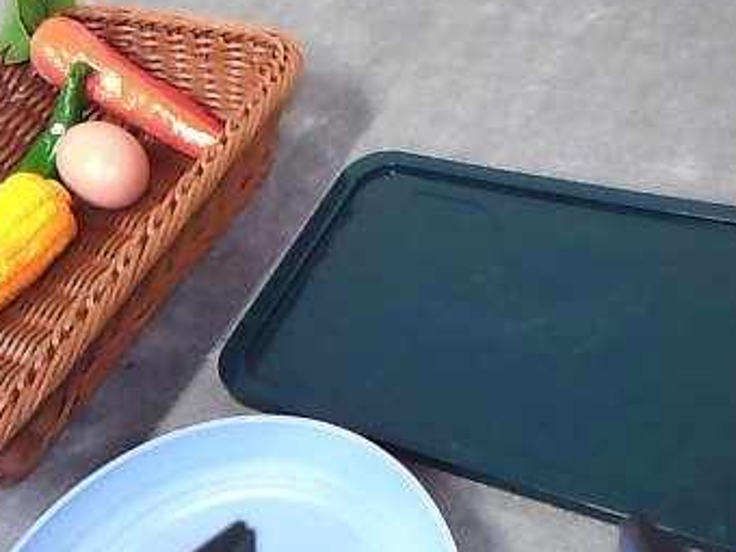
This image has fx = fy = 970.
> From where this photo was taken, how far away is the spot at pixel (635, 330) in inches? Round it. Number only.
16
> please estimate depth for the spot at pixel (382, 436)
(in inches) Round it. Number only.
16
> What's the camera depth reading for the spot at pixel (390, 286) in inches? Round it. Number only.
18
